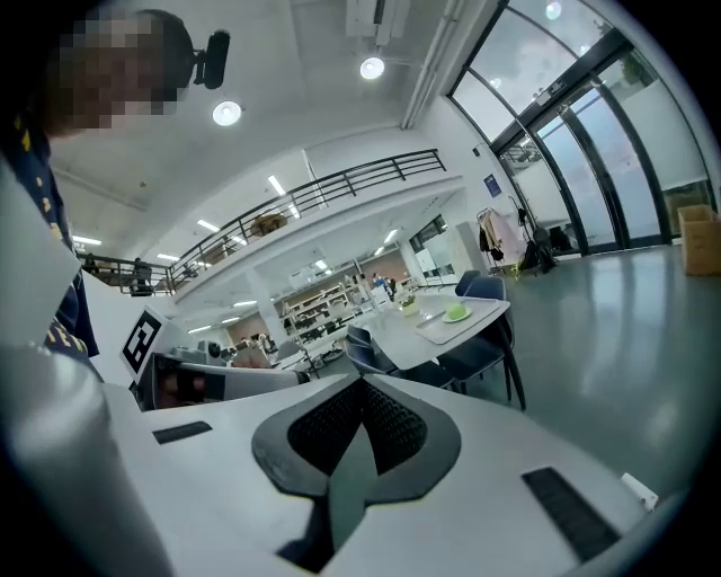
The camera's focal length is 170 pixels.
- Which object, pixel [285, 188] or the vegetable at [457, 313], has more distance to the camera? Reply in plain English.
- The farther one is pixel [285, 188].
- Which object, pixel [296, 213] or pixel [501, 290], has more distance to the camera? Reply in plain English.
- The farther one is pixel [296, 213].
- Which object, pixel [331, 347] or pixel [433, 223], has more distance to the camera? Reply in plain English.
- The farther one is pixel [433, 223].
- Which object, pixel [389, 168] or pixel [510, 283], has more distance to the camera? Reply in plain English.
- The farther one is pixel [389, 168].
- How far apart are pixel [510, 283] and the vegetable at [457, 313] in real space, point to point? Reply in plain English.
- About 3.07 m, straight-line.
